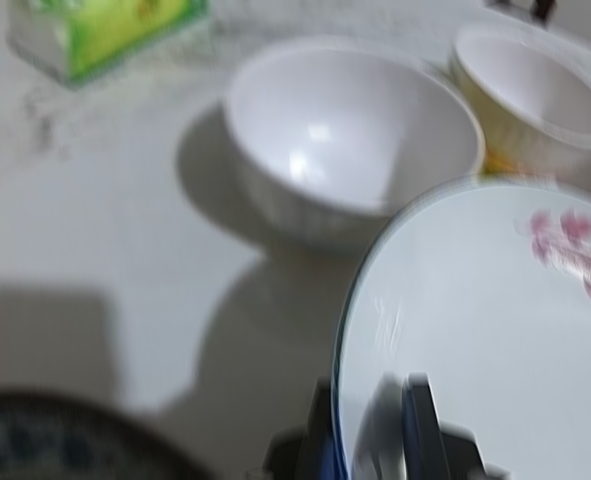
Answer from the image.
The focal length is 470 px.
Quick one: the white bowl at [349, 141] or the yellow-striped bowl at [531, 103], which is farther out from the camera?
yellow-striped bowl
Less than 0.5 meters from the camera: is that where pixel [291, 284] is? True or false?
True.
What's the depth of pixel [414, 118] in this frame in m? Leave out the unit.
0.236
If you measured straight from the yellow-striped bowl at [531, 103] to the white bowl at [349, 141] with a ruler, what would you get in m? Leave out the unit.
0.155
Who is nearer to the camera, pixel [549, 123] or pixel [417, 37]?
pixel [549, 123]
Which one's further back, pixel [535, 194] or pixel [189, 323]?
pixel [189, 323]
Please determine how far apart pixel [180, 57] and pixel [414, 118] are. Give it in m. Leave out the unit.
0.175
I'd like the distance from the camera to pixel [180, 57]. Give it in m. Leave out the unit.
0.309
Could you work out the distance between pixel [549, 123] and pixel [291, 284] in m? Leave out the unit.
0.230
